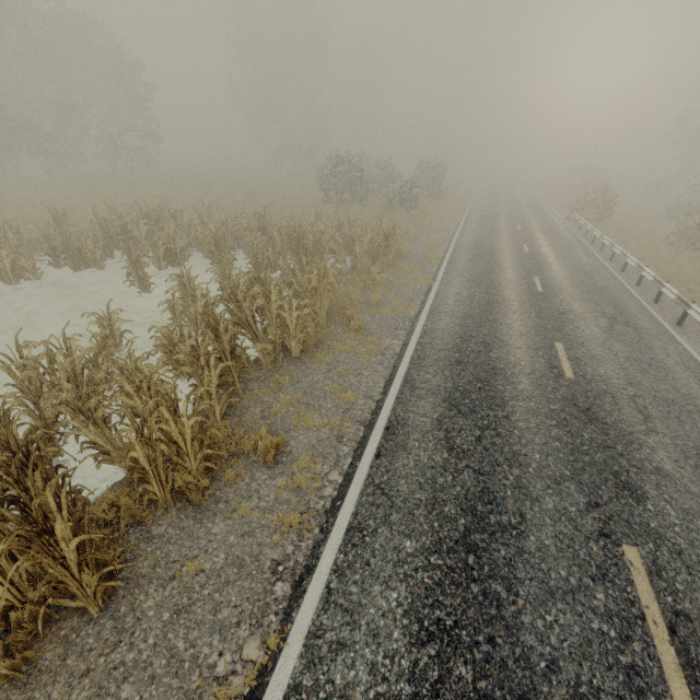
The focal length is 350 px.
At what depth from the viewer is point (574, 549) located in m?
4.49

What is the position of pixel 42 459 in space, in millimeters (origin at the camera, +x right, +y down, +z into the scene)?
(-3601, 1286, 4094)

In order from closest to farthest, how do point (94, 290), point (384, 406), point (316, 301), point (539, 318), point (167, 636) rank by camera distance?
point (167, 636)
point (384, 406)
point (316, 301)
point (539, 318)
point (94, 290)

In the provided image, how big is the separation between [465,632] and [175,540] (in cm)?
363

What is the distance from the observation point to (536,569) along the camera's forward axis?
14.0 ft

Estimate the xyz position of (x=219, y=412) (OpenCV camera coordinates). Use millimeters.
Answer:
(-2354, 1133, 6305)

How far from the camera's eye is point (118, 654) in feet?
11.7

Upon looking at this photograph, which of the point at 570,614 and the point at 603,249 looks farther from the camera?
the point at 603,249

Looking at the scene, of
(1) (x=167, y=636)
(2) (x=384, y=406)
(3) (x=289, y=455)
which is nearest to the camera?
(1) (x=167, y=636)

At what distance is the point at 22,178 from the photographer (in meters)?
27.4

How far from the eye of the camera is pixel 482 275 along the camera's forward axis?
14.0m

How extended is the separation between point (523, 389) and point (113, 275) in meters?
14.8

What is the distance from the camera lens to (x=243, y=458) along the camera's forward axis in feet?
18.9

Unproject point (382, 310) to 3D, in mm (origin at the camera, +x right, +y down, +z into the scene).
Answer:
(1013, -1253, 10984)

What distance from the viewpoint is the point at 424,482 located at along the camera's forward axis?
5312 mm

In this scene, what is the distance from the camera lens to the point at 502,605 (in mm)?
3908

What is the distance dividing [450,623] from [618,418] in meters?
5.39

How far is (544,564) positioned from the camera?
4.30 metres

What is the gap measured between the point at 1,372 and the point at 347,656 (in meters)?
10.2

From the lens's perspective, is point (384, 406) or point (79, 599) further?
point (384, 406)

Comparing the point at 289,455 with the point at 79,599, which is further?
the point at 289,455
